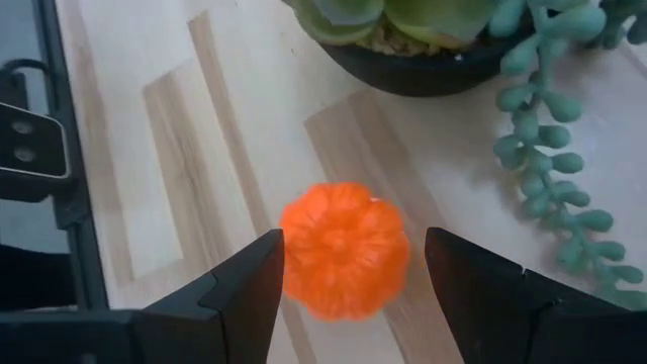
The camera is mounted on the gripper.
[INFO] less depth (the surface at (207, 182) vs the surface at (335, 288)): the surface at (335, 288)
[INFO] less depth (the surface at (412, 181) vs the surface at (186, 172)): the surface at (412, 181)
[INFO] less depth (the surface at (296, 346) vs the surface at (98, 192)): the surface at (296, 346)
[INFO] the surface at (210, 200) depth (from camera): 17.6 cm
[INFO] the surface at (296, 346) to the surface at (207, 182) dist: 9.6 cm
